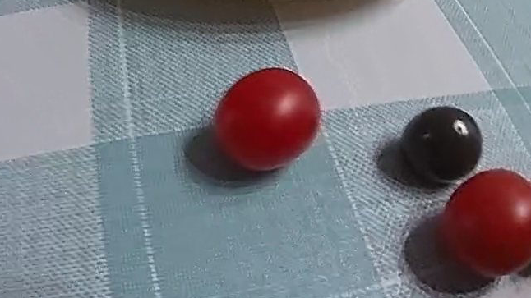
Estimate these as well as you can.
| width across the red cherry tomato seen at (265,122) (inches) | 1 |
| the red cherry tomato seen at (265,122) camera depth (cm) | 14 |
